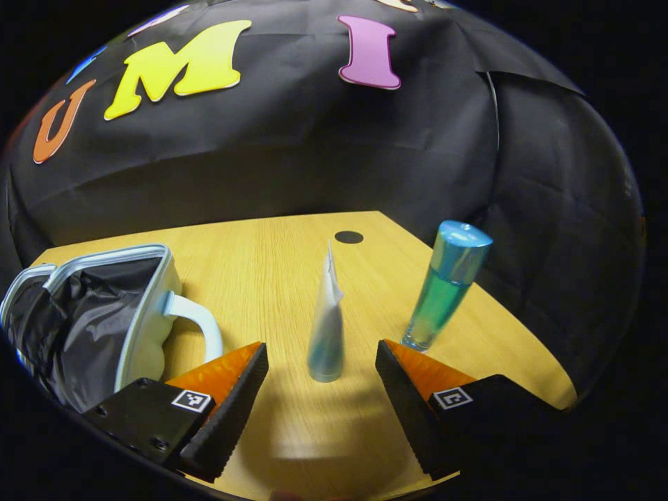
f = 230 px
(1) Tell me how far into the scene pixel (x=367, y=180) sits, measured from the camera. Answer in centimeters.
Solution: It's roughly 49.6 centimeters from the lens.
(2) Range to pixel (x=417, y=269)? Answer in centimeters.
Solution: 32.5 centimeters or so.
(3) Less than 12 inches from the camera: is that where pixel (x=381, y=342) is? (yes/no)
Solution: yes
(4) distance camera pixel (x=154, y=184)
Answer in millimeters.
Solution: About 343 millimeters.
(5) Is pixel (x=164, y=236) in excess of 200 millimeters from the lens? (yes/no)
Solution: yes
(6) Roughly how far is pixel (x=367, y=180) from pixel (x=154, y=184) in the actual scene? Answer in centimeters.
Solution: Just about 49.6 centimeters.
